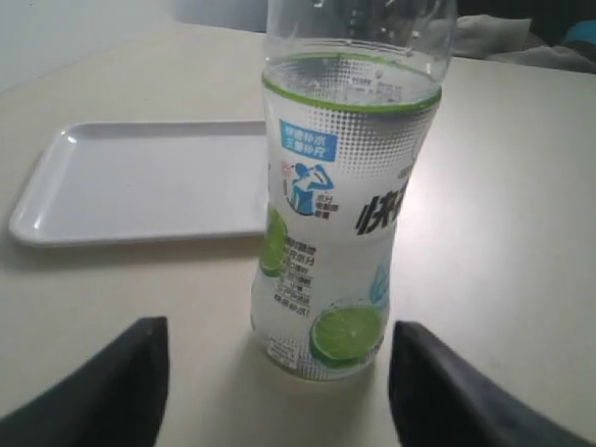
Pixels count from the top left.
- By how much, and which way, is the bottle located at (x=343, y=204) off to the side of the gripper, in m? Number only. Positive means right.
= 0.022
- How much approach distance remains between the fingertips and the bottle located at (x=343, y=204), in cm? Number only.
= 7.3
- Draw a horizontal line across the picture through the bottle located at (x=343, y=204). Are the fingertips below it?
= yes
